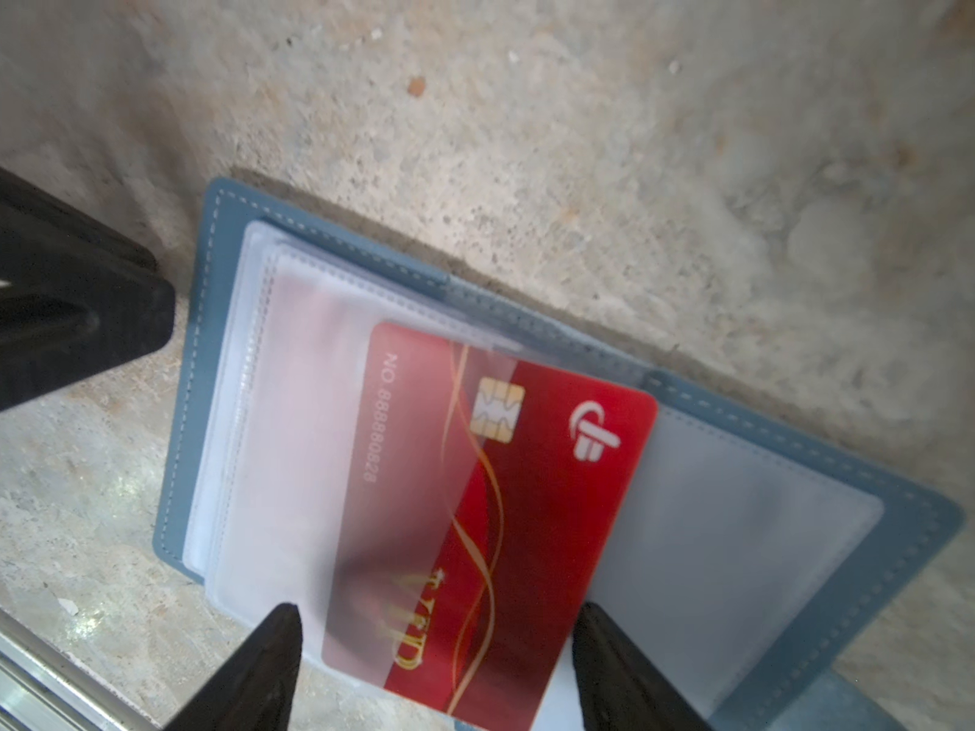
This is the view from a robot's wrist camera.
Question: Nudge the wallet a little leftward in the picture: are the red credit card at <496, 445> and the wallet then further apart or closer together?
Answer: closer together

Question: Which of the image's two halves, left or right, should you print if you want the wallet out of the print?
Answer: left

